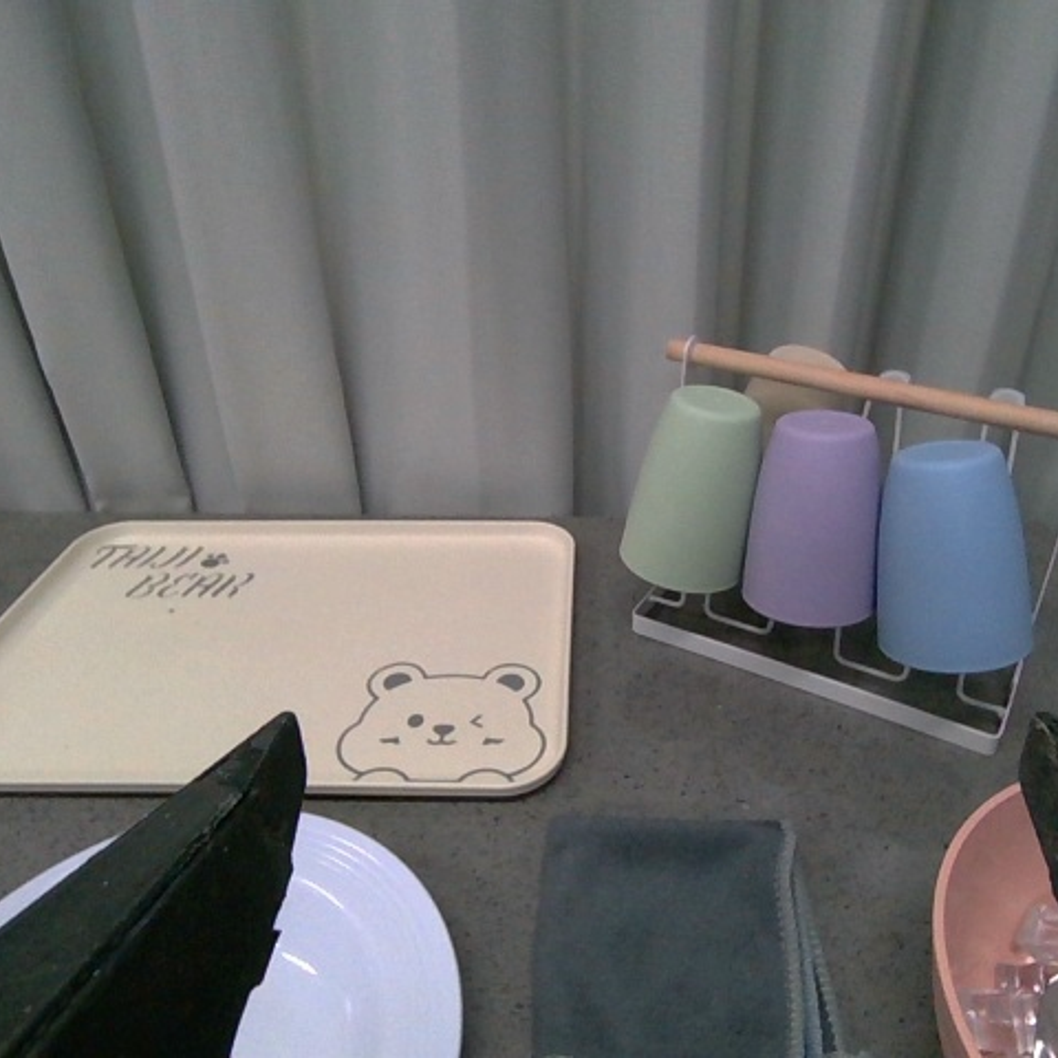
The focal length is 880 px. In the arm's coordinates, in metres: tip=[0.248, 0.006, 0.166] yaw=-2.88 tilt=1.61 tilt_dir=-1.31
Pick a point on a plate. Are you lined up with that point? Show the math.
Plate: at (364, 979)
Going straight down, the gripper lands: below the image
Gap right in the image ~ -0.101 m
Gap up in the image ~ 0.150 m
Image right, in the arm's axes = (cos(yaw), sin(yaw)) = (cos(-2.88), sin(-2.88)) = (-0.966, -0.259)
Image up, in the arm's axes = (-sin(yaw), cos(yaw)) = (0.259, -0.966)
Move = gap right * image right + gap up * image up = -0.101 * (-0.966, -0.259) + 0.150 * (0.259, -0.966) = (0.136, -0.119) m
Target = tip + move = (0.248, 0.006) + (0.136, -0.119) = (0.384, -0.113) m
Length of the move = sqrt(0.136**2 + (-0.119)**2) = 0.181 m
Lined up (within 0.02 m)? 0.181 >= 0.02, so no
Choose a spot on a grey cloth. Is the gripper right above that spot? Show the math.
Grey cloth: at (673, 935)
Going straight down, the gripper lands: below the image
Gap right in the image ~ 0.027 m
Gap up in the image ~ 0.173 m
Image right, in the arm's axes = (cos(yaw), sin(yaw)) = (cos(-2.88), sin(-2.88)) = (-0.966, -0.259)
Image up, in the arm's axes = (-sin(yaw), cos(yaw)) = (0.259, -0.966)
Move = gap right * image right + gap up * image up = 0.027 * (-0.966, -0.259) + 0.173 * (0.259, -0.966) = (0.019, -0.174) m
Target = tip + move = (0.248, 0.006) + (0.019, -0.174) = (0.267, -0.168) m
Length of the move = sqrt(0.019**2 + (-0.174)**2) = 0.175 m
Lined up (within 0.02 m)? 0.175 >= 0.02, so no
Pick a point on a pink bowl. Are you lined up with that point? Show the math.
Pink bowl: at (966, 913)
Going straight down, the gripper lands: below the image
Gap right in the image ~ 0.131 m
Gap up in the image ~ 0.142 m
Image right, in the arm's axes = (cos(yaw), sin(yaw)) = (cos(-2.88), sin(-2.88)) = (-0.966, -0.259)
Image up, in the arm's axes = (-sin(yaw), cos(yaw)) = (0.259, -0.966)
Move = gap right * image right + gap up * image up = 0.131 * (-0.966, -0.259) + 0.142 * (0.259, -0.966) = (-0.090, -0.171) m
Target = tip + move = (0.248, 0.006) + (-0.090, -0.171) = (0.158, -0.165) m
Length of the move = sqrt((-0.090)**2 + (-0.171)**2) = 0.193 m
Lined up (within 0.02 m)? 0.193 >= 0.02, so no
